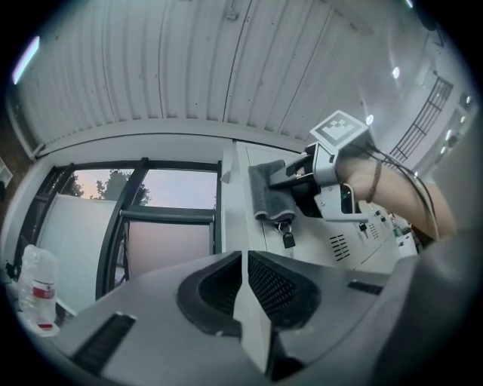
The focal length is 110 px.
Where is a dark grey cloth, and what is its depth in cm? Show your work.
Pixel: (274, 205)
Edge pixels: (252, 196), (289, 188)
Apparent span = √((289 − 252)² + (196 − 188)²) = 38 px
True span ≈ 7.4 cm
Distance = focal length × true span ÷ apparent span = 110 × 7.4 ÷ 38 = 21.4 cm
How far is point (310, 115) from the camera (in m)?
1.200
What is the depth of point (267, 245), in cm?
19.6
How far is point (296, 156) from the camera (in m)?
0.427
